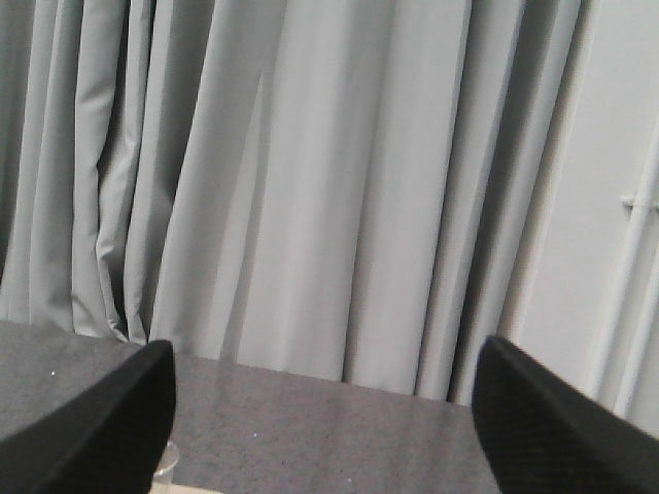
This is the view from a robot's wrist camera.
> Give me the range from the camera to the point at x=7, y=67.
28.6 inches
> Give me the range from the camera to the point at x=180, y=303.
29.5 inches
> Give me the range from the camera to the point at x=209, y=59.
27.0 inches
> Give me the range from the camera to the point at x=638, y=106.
27.6 inches
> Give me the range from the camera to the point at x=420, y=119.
28.4 inches
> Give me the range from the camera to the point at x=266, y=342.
30.5 inches
